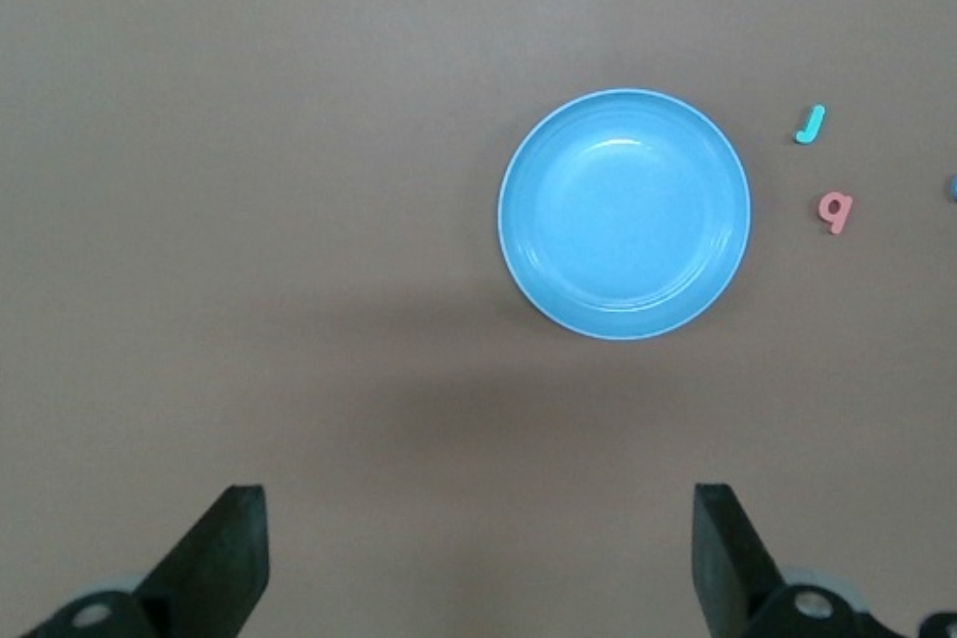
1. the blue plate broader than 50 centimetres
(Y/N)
N
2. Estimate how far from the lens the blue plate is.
58.4 centimetres or so.
